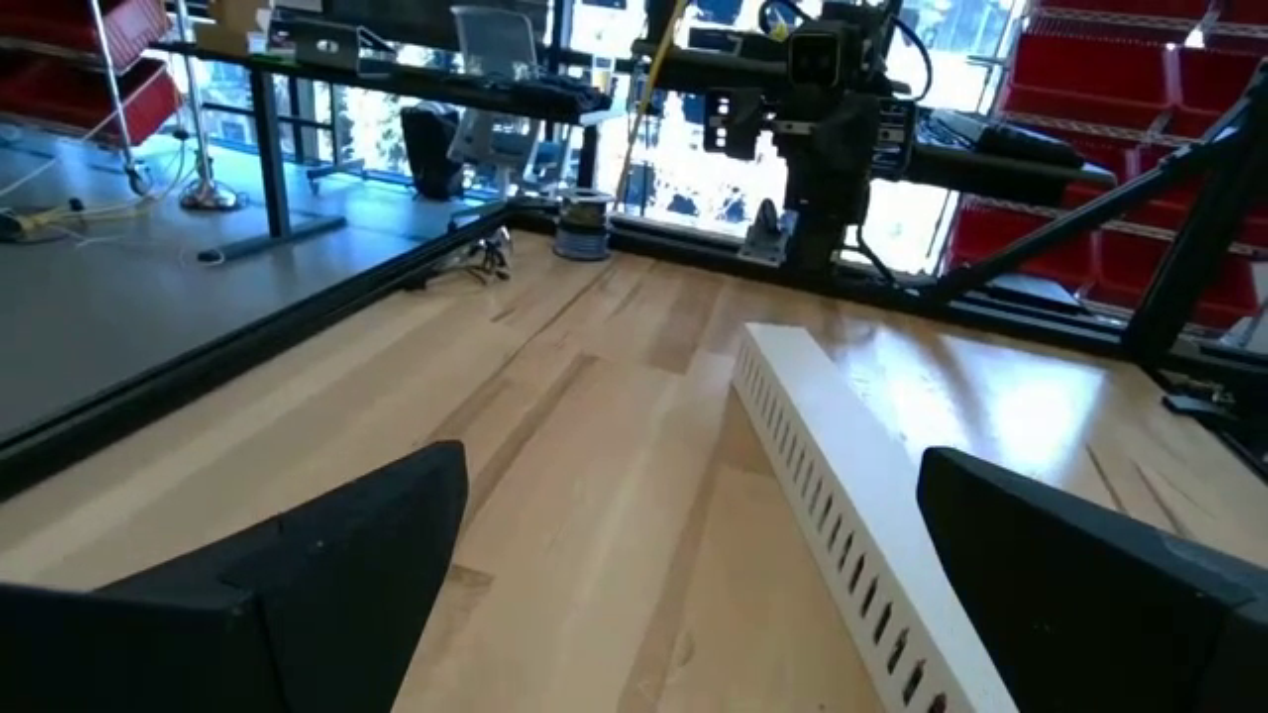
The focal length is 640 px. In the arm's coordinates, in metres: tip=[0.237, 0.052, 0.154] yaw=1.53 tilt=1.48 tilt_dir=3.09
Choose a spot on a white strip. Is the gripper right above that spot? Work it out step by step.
White strip: pixel (843, 464)
Spot straight below the gripper: below the image
Gap right in the image ≈ 0.110 m
Gap up in the image ≈ 0.193 m
Image right, in the arm's axes = (cos(yaw), sin(yaw)) = (cos(1.53), sin(1.53)) = (0.041, 0.999)
Image up, in the arm's axes = (-sin(yaw), cos(yaw)) = (-0.999, 0.041)
Move = gap right · image right + gap up · image up = 0.110 · (0.041, 0.999) + 0.193 · (-0.999, 0.041) = (-0.188, 0.118) m
Target = tip + move = (0.237, 0.052) + (-0.188, 0.118) = (0.049, 0.170) m
Distance to move = √((-0.188)² + 0.118²) = 0.222 m
Lined up (within 0.02 m)? 0.222 ≥ 0.02, so no
